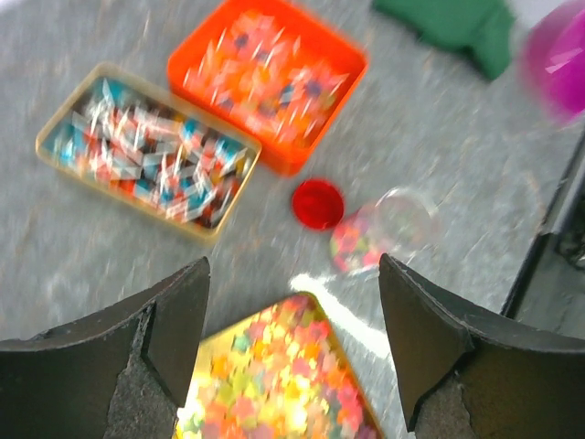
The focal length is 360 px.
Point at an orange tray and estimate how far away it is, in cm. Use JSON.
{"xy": [324, 45], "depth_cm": 47.1}
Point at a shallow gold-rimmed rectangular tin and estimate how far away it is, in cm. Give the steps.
Position in the image: (106, 70)
Opposite edges: (122, 200), (174, 96)
Size in pixels = sqrt((174 - 122)^2 + (200 - 96)^2) = 116 px
Real size ≈ 12.9 cm
Distance from the camera = focal length * real size / size in pixels = 360 * 12.9 / 116 = 40.0 cm
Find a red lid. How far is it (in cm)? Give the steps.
Position in the image: (317, 201)
Opposite edges: (317, 178), (317, 230)
Size in pixels = 230 - 178 = 52 px
Real size ≈ 6.3 cm
Distance from the camera = focal length * real size / size in pixels = 360 * 6.3 / 52 = 43.6 cm
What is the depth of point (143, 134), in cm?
39.0
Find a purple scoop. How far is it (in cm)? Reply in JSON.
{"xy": [553, 63], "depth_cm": 15.7}
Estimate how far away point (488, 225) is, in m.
0.49
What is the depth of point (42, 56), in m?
0.41
